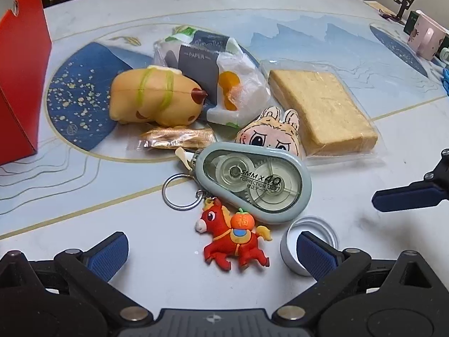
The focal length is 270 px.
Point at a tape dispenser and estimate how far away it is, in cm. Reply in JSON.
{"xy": [268, 182], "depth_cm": 17.5}
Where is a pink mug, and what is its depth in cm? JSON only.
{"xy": [427, 42], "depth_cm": 40.0}
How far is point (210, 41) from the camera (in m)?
0.211
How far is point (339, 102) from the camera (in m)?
0.233
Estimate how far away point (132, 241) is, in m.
0.165
